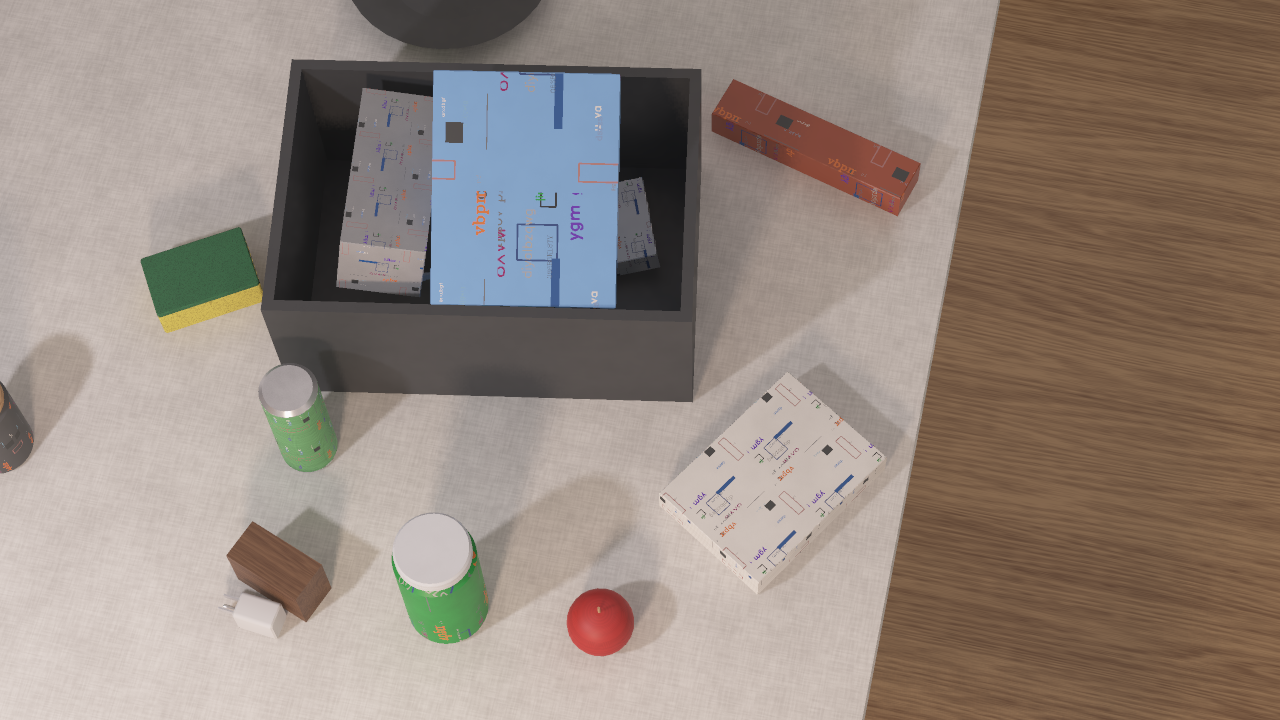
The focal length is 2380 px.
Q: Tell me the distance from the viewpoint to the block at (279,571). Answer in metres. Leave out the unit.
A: 2.1
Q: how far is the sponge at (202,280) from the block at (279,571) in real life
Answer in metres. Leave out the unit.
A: 0.3
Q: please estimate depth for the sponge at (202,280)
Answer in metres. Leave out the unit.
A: 2.3
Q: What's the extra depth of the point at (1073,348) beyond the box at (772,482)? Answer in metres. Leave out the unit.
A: 0.8
